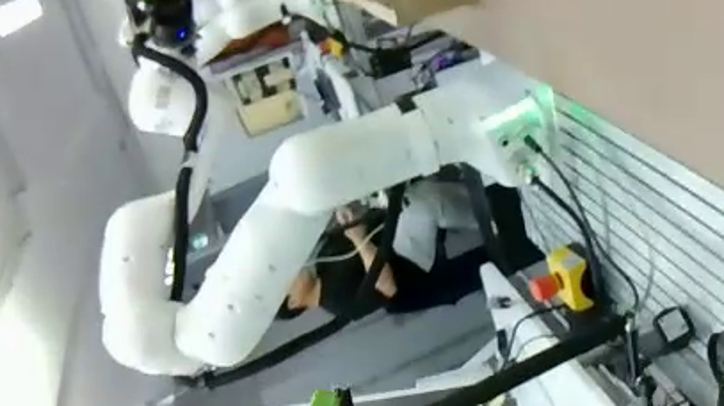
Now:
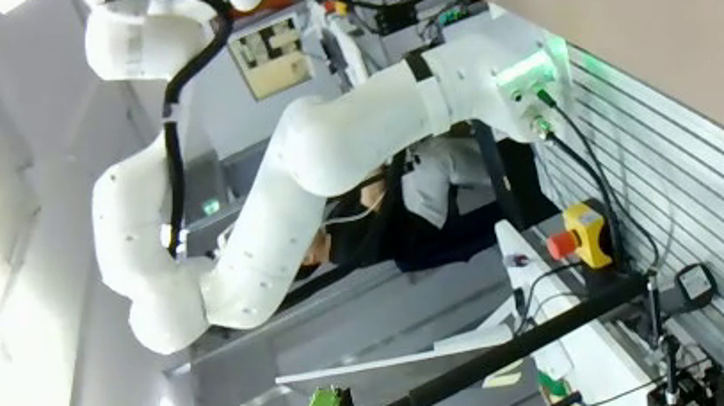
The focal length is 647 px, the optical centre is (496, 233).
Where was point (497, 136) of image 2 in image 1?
[485, 181]
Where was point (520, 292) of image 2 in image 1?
[503, 334]
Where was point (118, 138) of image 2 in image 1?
[111, 168]
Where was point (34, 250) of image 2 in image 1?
[23, 274]
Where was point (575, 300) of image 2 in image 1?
[556, 340]
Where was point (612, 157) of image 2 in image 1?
[595, 203]
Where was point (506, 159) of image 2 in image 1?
[493, 204]
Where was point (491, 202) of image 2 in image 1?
[478, 246]
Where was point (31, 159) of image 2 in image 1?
[24, 183]
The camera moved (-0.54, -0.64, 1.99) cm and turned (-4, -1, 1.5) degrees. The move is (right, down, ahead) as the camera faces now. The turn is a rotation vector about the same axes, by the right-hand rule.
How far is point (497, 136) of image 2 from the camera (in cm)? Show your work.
In image 1: (485, 181)
Lens distortion: small
Without the rotation = (485, 181) rotated by (4, 1, -1.5) degrees = (494, 135)
Parallax in x = 494 - 497 = -3 px, too small to triangulate
Depth ≈ 241.7 cm
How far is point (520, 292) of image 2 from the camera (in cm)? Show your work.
In image 1: (503, 334)
Lens distortion: small
Without the rotation = (503, 334) rotated by (4, 1, -1.5) degrees = (516, 288)
Parallax in x = 516 - 520 = -4 px, too small to triangulate
Depth ≈ 122.0 cm
